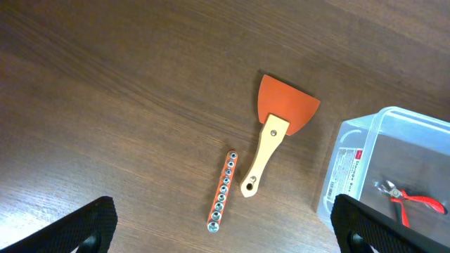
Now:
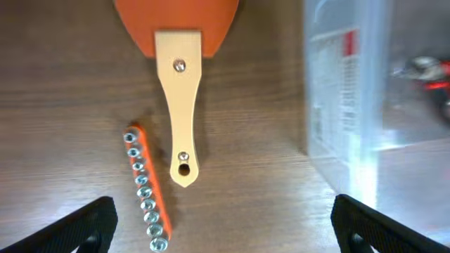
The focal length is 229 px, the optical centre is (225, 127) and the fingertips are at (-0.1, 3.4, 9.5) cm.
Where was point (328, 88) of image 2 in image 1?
[342, 172]
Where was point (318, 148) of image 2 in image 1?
[326, 205]
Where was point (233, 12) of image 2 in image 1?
[306, 121]
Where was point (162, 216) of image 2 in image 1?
[222, 209]
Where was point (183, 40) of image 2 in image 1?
[281, 123]
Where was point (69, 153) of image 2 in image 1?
[190, 150]
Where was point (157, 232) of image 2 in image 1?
[216, 218]
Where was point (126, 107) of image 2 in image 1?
[234, 140]
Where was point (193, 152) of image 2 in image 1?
[259, 179]
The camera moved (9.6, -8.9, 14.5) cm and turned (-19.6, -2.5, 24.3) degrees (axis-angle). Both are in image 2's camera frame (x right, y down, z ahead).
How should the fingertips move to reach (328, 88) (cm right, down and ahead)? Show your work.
In image 1: (342, 172)
Lens distortion: small
With the camera's turn undone = (342, 172) rotated by (19.6, 2.5, -24.3) degrees = (350, 38)
Parallax in y = 38 - 88 = -50 px
Pixels from centre = 38 - 127 = -89 px
Depth = (focal length × move down - pixels from centre × move ahead) / parallax = (229 × (-8.9) - (-89) × 14.5) / (-50) = (-2038.1 - (-1290.5)) / (-50) = -747.6 / (-50) = 15.0 cm
Right of the camera = (x - centre x) × depth / focal length = (328 - 225) × 15.0 / 229 = 6.7 cm
Down from the camera = (y - centre y) × depth / focal length = (88 - 127) × 15.0 / 229 = -2.6 cm
Offset = (right, down, depth) - fingertips = (6.7, -2.6, 15.0) - (-0.1, 3.4, 9.5) = (6.8, -6.0, 5.5) cm
If I closed now, would that point be between the fingertips? no
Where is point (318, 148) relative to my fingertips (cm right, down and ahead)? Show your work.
In image 1: (326, 205)
Lens distortion: small
With the camera's turn undone = (326, 205) rotated by (19.6, 2.5, -24.3) degrees = (342, 77)
Parallax in y = 77 - 148 = -71 px
Pixels from centre = 77 - 127 = -50 px
Depth = (focal length × move down - pixels from centre × move ahead) / parallax = (229 × (-8.9) - (-50) × 14.5) / (-71) = (-2038.1 - (-725)) / (-71) = -1313.1 / (-71) = 18.5 cm
Right of the camera = (x - centre x) × depth / focal length = (318 - 225) × 18.5 / 229 = 7.5 cm
Down from the camera = (y - centre y) × depth / focal length = (148 - 127) × 18.5 / 229 = 1.7 cm
Offset = (right, down, depth) - fingertips = (7.5, 1.7, 18.5) - (-0.1, 3.4, 9.5) = (7.6, -1.7, 9.0) cm
If I closed now, would that point be between the fingertips? no
